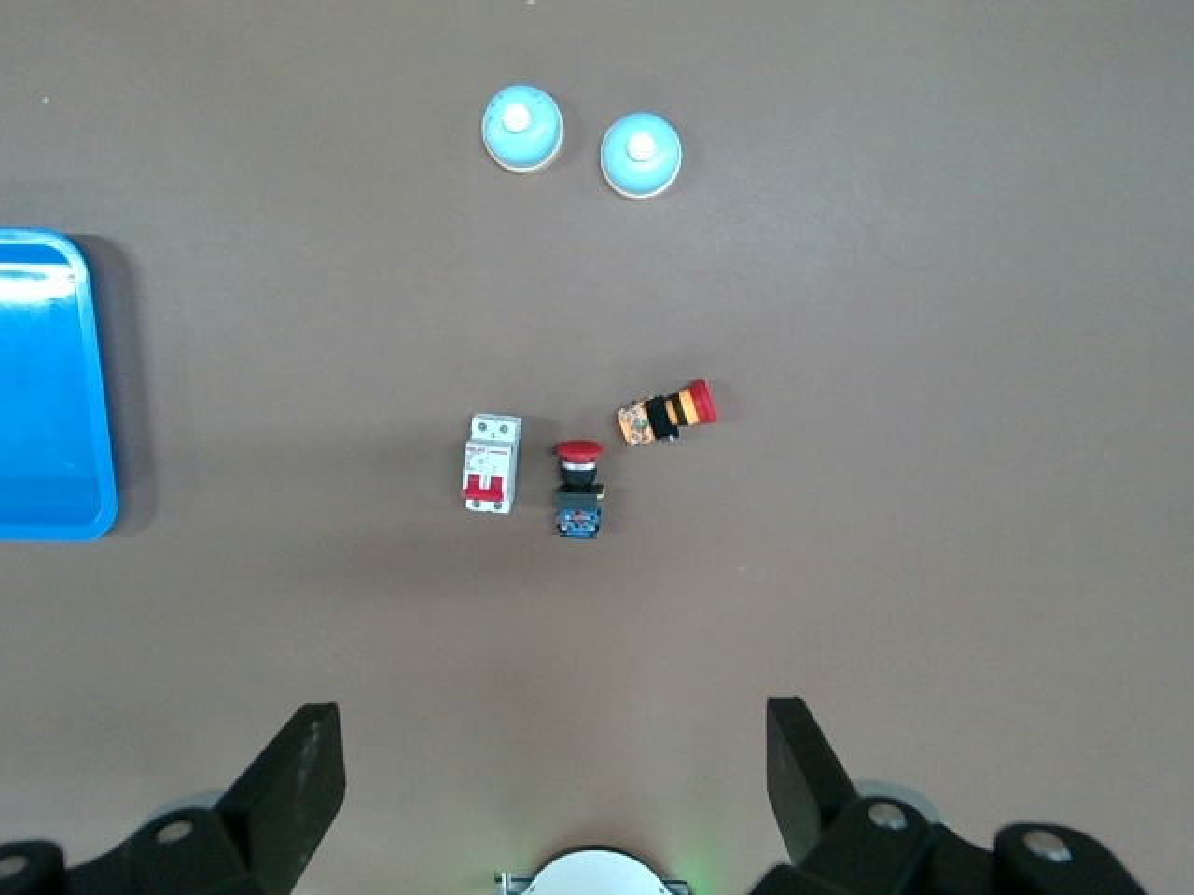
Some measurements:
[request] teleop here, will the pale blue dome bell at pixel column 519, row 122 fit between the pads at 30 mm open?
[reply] No.
